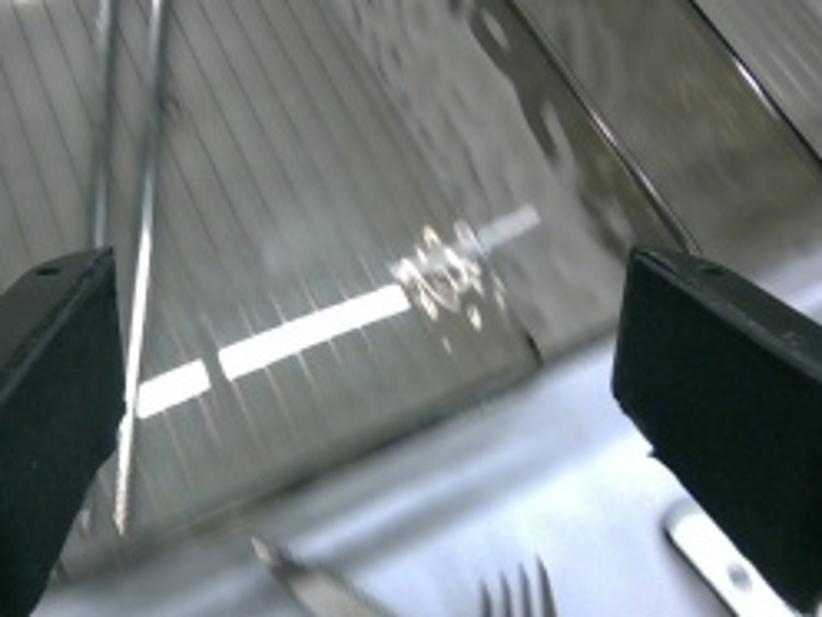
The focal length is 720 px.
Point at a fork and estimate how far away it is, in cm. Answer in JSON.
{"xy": [518, 608], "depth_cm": 19.0}
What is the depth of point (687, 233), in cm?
24.7
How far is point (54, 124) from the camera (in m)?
0.23
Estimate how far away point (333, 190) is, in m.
0.23
